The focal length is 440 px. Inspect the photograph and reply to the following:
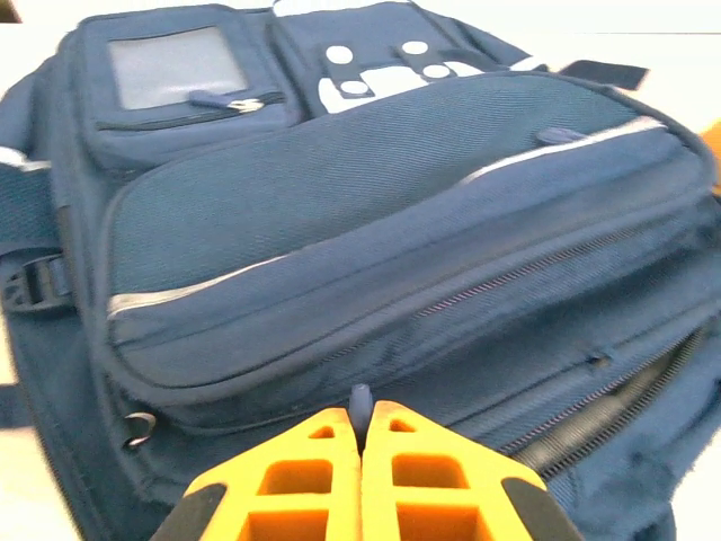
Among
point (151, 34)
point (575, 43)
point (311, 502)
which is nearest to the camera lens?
point (311, 502)

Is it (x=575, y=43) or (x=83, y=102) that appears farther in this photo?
(x=575, y=43)

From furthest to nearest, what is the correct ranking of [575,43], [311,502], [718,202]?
1. [575,43]
2. [718,202]
3. [311,502]

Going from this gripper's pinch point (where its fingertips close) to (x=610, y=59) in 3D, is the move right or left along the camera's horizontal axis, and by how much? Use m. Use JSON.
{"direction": "right", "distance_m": 0.296}

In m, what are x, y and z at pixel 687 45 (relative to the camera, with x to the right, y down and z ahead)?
(0.422, -0.282, 0.553)

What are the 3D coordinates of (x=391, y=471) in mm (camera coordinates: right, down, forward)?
(6, 32, 69)

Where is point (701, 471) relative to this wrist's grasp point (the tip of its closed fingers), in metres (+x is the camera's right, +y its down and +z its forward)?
(0.211, 0.091, 0.173)

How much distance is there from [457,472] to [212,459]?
0.096m

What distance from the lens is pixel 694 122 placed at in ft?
1.523

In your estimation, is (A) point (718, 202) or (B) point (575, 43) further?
(B) point (575, 43)

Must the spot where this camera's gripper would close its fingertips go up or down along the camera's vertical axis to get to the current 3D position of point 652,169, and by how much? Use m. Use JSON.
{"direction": "up", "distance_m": 0.073}

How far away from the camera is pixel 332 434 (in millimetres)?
80

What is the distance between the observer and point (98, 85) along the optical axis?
262 millimetres

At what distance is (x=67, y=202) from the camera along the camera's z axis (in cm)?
22.3

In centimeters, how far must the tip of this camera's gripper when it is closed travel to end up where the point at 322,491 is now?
2.2

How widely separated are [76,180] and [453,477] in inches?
9.42

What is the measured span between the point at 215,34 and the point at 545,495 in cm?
34.1

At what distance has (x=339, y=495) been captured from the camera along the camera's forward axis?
60mm

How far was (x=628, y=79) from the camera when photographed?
19.30 inches

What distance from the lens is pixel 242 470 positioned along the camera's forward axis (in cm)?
6.7

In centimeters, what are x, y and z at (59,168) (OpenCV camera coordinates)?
(-16.2, -5.4, 23.7)

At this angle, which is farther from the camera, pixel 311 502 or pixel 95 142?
pixel 95 142

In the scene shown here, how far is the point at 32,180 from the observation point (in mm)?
239

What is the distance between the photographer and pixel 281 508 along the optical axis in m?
0.059

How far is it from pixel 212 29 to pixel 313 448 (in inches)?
12.83

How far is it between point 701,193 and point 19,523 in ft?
1.051

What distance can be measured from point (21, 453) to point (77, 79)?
0.213 metres
